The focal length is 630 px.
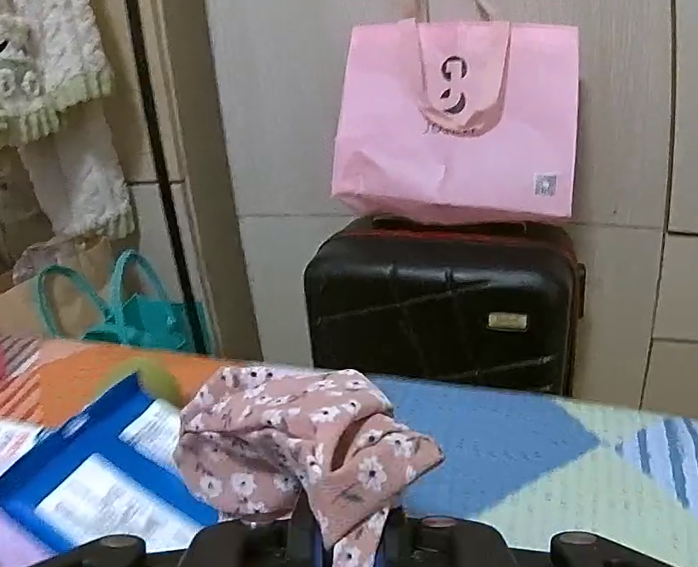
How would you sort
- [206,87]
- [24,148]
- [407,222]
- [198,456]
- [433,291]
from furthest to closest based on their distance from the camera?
1. [206,87]
2. [24,148]
3. [407,222]
4. [433,291]
5. [198,456]

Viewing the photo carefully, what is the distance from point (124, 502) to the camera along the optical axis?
19.5 centimetres

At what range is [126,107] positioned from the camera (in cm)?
118.7

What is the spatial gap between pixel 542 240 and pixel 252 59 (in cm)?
52.2

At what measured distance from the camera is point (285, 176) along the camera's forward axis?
1.026 meters

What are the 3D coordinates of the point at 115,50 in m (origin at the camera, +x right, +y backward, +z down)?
(-0.452, -1.135, -0.466)

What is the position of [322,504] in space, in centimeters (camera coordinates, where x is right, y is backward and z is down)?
(-0.5, -10.8, 3.9)

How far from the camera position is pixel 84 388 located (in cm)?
34.4

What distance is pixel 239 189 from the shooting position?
1061 mm

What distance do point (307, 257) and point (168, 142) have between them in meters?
0.386

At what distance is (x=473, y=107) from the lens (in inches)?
30.78

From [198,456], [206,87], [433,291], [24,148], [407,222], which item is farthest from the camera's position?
[206,87]

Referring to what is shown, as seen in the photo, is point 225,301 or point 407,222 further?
point 225,301

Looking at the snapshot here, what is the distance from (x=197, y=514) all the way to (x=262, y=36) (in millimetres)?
876

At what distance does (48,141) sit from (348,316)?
72.6 centimetres

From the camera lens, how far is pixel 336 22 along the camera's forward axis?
89.5cm

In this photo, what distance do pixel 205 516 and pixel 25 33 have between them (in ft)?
3.510

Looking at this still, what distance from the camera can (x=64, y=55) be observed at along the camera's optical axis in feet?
3.262

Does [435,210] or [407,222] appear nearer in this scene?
[435,210]

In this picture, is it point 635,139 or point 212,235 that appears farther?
point 212,235

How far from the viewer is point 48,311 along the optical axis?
1054 mm

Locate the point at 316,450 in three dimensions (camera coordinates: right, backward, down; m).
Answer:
(-0.006, -0.113, 0.030)

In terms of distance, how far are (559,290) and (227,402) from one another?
2.195ft
